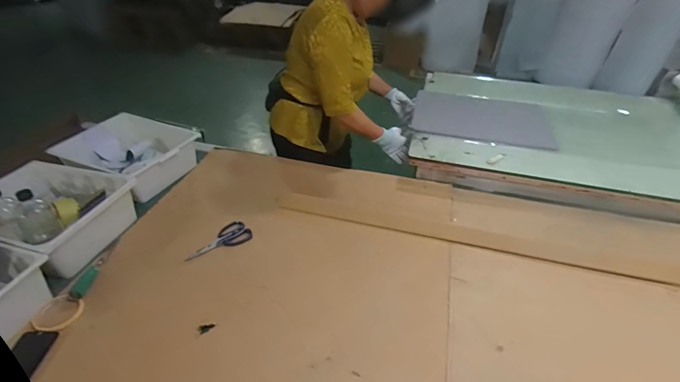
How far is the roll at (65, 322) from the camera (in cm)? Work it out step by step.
Endpoints: (38, 331), (80, 298)
True size ~ 11.3 cm
Apparent size = sqrt((80 - 38)**2 + (331 - 298)**2) = 53 px
Focal length ~ 370 px
Distance = focal length * true size / apparent size = 370 * 11.3 / 53 = 78.9 cm
